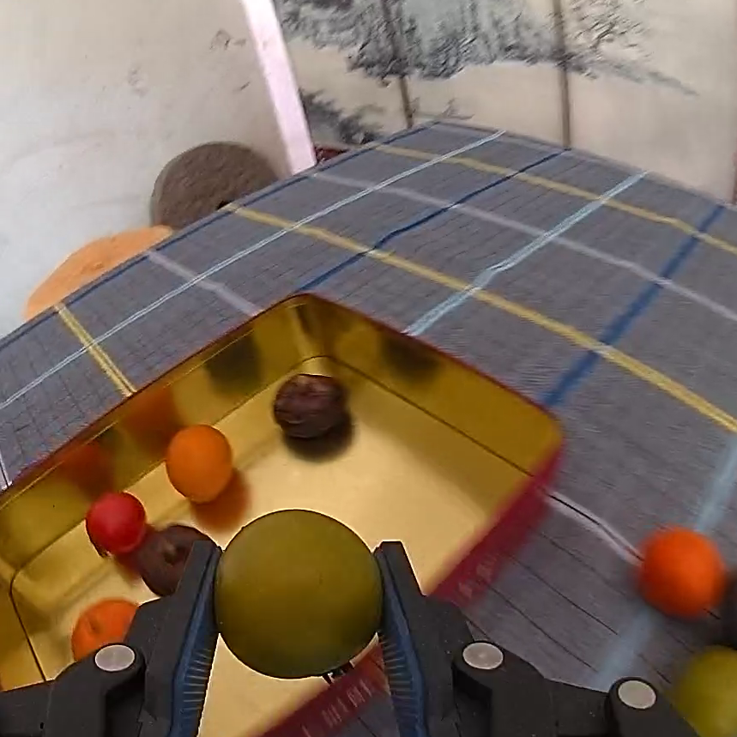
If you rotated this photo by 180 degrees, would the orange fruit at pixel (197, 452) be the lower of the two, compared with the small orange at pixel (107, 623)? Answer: yes
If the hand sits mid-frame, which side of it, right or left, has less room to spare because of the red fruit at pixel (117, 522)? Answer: left
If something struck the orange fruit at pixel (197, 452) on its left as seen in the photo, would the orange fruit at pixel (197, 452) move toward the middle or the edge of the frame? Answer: the middle
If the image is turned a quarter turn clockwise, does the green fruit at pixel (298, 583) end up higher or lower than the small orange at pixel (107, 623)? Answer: lower
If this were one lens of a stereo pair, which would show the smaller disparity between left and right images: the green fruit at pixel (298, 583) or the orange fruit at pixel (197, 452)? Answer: the orange fruit
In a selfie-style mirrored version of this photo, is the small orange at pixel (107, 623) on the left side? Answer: no
